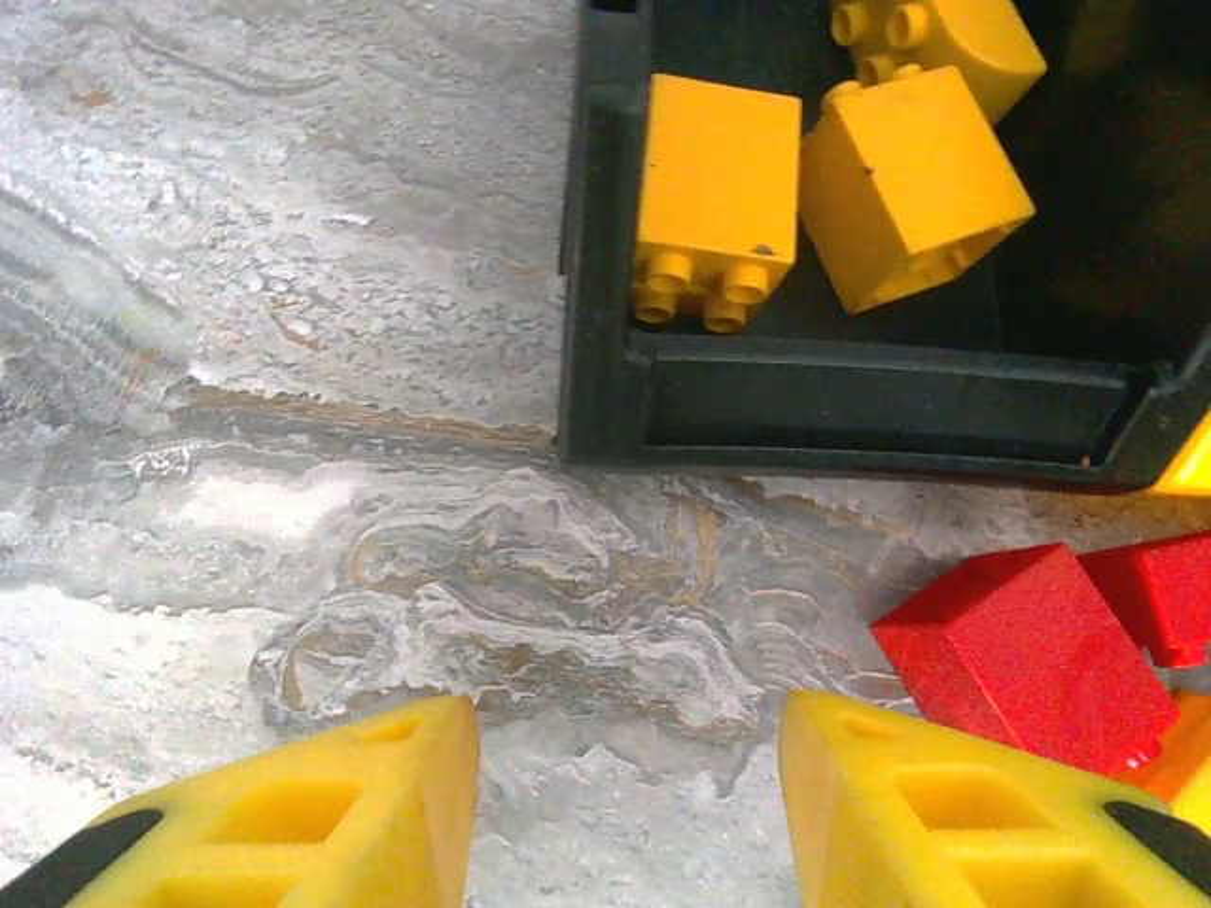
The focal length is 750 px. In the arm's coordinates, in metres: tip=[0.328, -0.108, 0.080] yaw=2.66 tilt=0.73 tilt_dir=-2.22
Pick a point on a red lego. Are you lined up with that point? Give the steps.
Red lego: pixel (1032, 653)
Spot straight below the gripper: (580, 704)
Error right in the picture ~ 0.082 m
Error up in the picture ~ 0.010 m
Picture right, in the arm's axes = (cos(yaw), sin(yaw)) = (cos(2.66), sin(2.66)) = (-0.886, 0.463)
Picture up, in the arm's axes = (-sin(yaw), cos(yaw)) = (-0.463, -0.886)
Move = error right * picture right + error up * picture up = 0.082 * (-0.886, 0.463) + 0.010 * (-0.463, -0.886) = (-0.077, 0.029) m
Target = tip + move = (0.328, -0.108) + (-0.077, 0.029) = (0.251, -0.079) m
Distance to move = sqrt((-0.077)**2 + 0.029**2) = 0.082 m
Lined up (within 0.02 m)? 0.082 >= 0.02, so no
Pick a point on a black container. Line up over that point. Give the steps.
Black container: pixel (606, 407)
Spot straight below the gripper: (580, 704)
Error right in the picture ~ 0.000 m
Error up in the picture ~ 0.051 m
Picture right, in the arm's axes = (cos(yaw), sin(yaw)) = (cos(2.66), sin(2.66)) = (-0.886, 0.463)
Picture up, in the arm's axes = (-sin(yaw), cos(yaw)) = (-0.463, -0.886)
Move = error right * picture right + error up * picture up = 0.000 * (-0.886, 0.463) + 0.051 * (-0.463, -0.886) = (-0.024, -0.045) m
Target = tip + move = (0.328, -0.108) + (-0.024, -0.045) = (0.304, -0.153) m
Distance to move = sqrt((-0.024)**2 + (-0.045)**2) = 0.051 m
Lined up already (within 0.02 m)? 0.051 >= 0.02, so no
